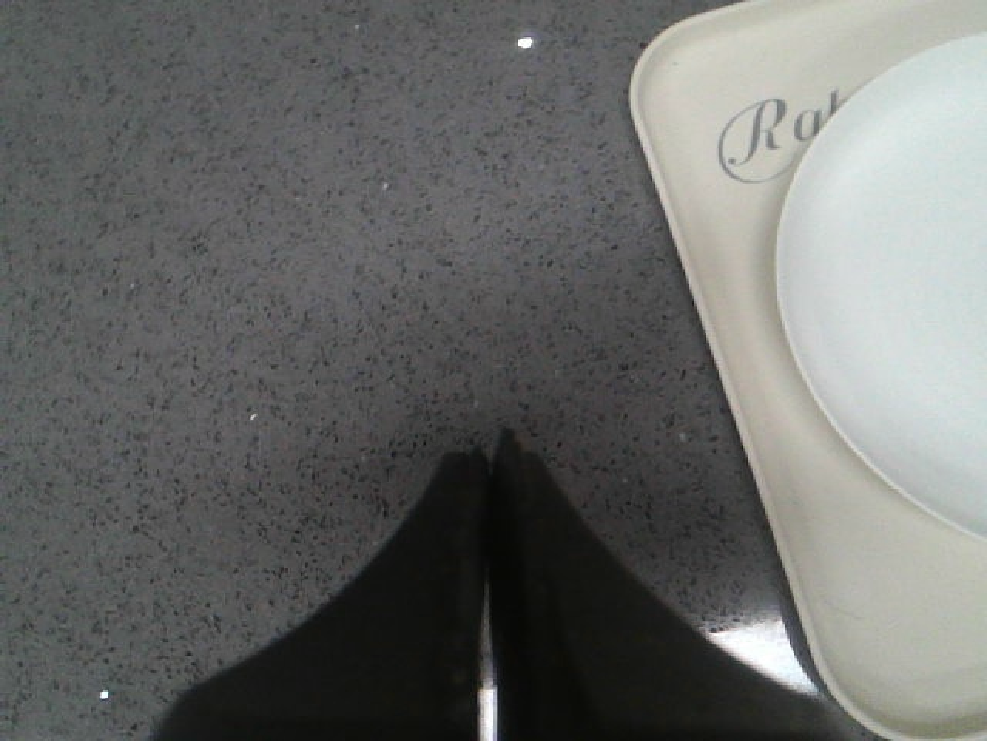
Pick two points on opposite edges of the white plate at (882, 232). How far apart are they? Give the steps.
True size ≈ 15.1 cm
Edge pixels: (882, 74), (882, 476)
Size in the image = 476 - 74 = 402 px
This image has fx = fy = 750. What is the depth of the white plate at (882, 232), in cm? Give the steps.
Distance = focal length × true size / size in the image = 750 × 15.1 / 402 = 28.2 cm
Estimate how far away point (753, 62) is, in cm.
30.9
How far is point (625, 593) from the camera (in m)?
0.076
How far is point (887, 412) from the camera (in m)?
0.269
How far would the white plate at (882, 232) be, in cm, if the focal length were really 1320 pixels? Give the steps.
Distance = focal length × true size / size in the image = 1320 × 15.1 / 402 = 49.6 cm
